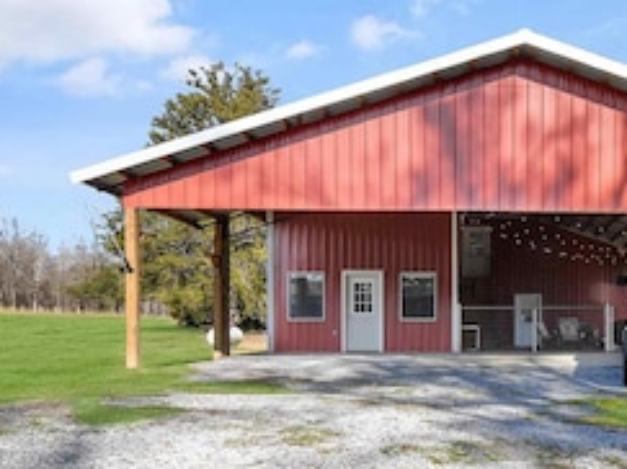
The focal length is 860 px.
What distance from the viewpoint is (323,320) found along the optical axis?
22.1 m

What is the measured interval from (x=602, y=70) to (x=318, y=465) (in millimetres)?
10682

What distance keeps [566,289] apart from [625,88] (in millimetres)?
10090

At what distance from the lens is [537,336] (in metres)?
23.4

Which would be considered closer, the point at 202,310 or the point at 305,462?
the point at 305,462

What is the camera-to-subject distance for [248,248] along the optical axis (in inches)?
1398

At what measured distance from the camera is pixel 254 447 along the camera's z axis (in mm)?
8760

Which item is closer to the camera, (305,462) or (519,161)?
(305,462)

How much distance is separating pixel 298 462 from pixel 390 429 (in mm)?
1787

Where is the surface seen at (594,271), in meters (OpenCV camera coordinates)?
(8.41, 1.05, 25.04)

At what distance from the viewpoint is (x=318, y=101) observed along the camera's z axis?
16098mm

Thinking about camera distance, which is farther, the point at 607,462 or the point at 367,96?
the point at 367,96

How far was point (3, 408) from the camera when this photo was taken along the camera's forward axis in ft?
42.3

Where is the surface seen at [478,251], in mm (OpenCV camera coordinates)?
(4697, 446, 24388)

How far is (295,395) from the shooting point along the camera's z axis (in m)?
12.9

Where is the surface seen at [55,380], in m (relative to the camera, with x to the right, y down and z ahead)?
(-4.62, 2.75, 17.08)

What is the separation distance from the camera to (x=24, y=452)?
904 cm

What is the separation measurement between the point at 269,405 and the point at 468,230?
1290 centimetres

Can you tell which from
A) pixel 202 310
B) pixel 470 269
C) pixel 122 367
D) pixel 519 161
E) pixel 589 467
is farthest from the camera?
pixel 202 310

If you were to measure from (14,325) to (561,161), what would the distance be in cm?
3584

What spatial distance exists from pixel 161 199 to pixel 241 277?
17741 mm

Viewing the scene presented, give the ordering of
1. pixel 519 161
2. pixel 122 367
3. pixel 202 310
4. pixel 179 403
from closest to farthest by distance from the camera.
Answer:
pixel 179 403 < pixel 519 161 < pixel 122 367 < pixel 202 310

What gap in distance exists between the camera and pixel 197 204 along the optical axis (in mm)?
16764
